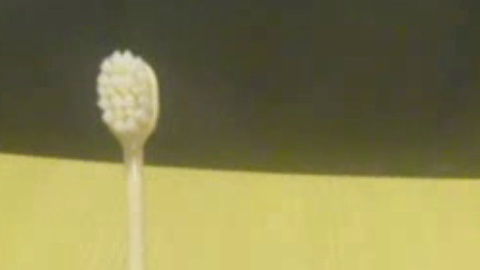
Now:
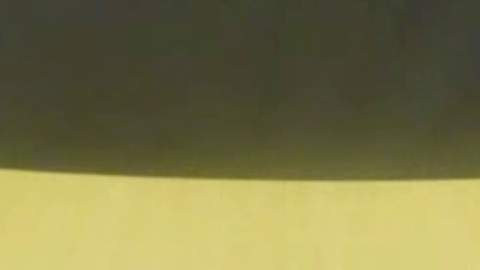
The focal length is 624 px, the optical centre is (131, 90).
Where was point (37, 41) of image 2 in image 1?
[175, 4]
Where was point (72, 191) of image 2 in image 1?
[236, 193]
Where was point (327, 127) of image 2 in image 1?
out of view
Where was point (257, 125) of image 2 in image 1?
[438, 113]
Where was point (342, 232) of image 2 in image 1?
out of view
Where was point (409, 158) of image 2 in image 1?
out of view
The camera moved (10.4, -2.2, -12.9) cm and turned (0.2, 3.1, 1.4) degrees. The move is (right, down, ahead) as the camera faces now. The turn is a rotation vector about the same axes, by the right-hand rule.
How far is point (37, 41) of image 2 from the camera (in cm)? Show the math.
Same point in image 1: (175, 4)
Lens distortion: too large to triangulate
Depth by eye ~ 64.2 cm
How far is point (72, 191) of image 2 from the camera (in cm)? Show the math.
Same point in image 1: (236, 193)
Lens distortion: too large to triangulate
Depth by eye ~ 55.4 cm
